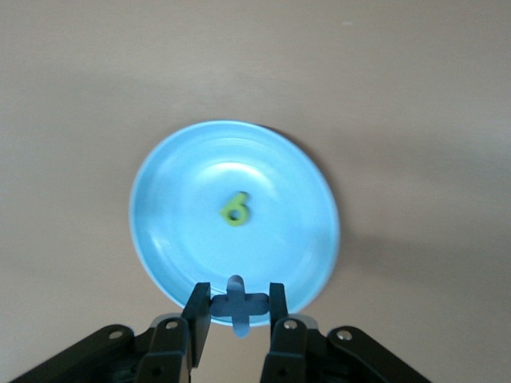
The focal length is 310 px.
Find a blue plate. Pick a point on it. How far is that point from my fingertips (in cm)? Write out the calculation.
Where the fingertips would meet: pixel (238, 311), depth ≈ 16.4 cm
Blue plate: pixel (229, 201), depth ≈ 29.6 cm
Ahead = object depth - fingertip depth = 29.6 - 16.4 = 13.2 cm
Right of the fingertips ≈ -1.7 cm
Down from the fingertips ≈ -5.6 cm
Straight-line distance = sqrt(ahead^2 + right^2 + down^2) = sqrt(13.2^2 + (-1.7)^2 + (-5.6)^2) = 14.4 cm
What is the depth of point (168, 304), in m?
0.343
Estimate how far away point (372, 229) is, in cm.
27.9
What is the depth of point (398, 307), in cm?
28.9
